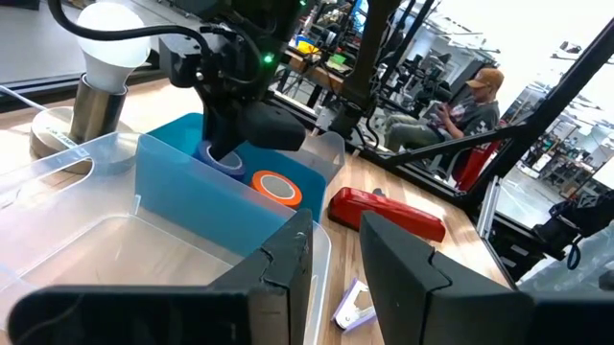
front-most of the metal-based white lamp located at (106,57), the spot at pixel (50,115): The metal-based white lamp located at (106,57)
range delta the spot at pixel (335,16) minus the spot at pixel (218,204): 175cm
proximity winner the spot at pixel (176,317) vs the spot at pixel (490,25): The spot at pixel (176,317)
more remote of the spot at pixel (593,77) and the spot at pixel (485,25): The spot at pixel (485,25)
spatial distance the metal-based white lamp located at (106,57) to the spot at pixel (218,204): 16cm
